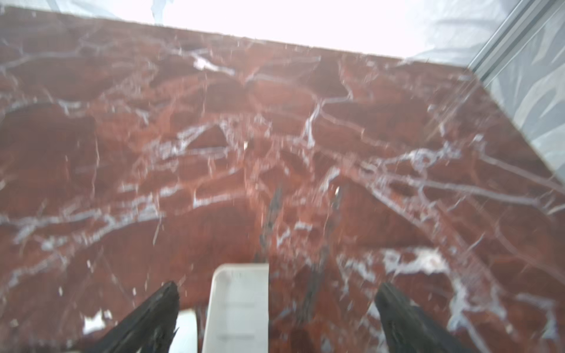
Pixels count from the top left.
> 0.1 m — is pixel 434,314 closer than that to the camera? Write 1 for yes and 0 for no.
0
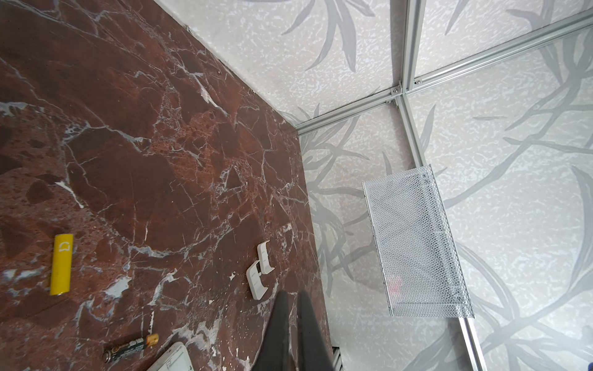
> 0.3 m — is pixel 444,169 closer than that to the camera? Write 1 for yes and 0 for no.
0
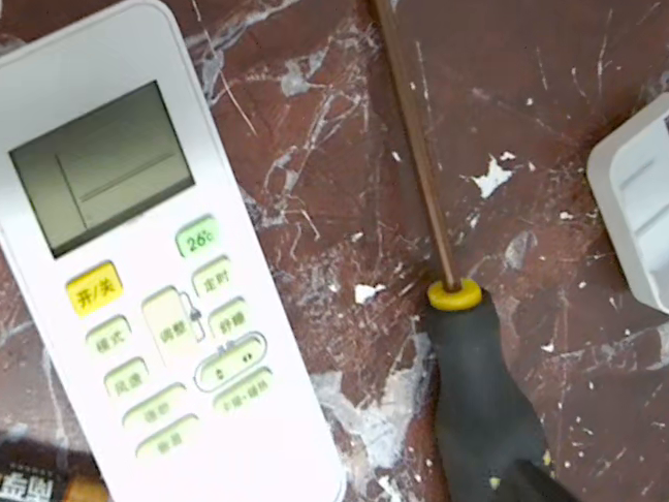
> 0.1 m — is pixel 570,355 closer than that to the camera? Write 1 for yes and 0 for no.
0
